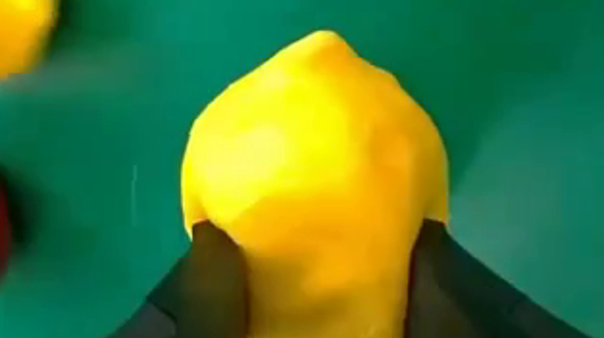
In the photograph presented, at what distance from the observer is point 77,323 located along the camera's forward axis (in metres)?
0.224

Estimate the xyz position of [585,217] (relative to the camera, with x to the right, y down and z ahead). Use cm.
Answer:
(6.5, 1.1, 14.8)

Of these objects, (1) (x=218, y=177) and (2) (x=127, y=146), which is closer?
(1) (x=218, y=177)

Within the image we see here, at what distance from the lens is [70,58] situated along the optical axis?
7.30 inches

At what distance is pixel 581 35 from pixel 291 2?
66mm

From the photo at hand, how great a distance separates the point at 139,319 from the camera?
2.77 inches

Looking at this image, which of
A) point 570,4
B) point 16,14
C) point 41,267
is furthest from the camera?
point 41,267

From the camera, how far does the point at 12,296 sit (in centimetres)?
23.2

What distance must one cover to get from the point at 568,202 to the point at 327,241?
3.23 inches

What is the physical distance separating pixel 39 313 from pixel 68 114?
8.5 cm

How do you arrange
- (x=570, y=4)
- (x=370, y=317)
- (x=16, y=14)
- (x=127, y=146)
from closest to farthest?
(x=370, y=317) < (x=570, y=4) < (x=16, y=14) < (x=127, y=146)

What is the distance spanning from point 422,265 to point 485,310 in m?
0.012

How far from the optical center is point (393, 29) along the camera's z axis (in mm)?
149

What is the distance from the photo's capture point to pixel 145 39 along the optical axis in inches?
6.84

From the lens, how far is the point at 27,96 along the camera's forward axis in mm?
196

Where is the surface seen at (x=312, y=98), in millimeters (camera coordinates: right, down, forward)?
(1, -11, 94)

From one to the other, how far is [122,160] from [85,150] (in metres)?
0.014

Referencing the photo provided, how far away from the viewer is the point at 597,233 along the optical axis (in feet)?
0.487

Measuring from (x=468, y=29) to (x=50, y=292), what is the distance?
0.171 metres

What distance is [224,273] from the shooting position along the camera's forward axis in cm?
8.4

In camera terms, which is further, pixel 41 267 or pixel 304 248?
pixel 41 267

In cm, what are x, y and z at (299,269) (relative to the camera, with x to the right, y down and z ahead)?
(-0.1, 1.4, 9.1)
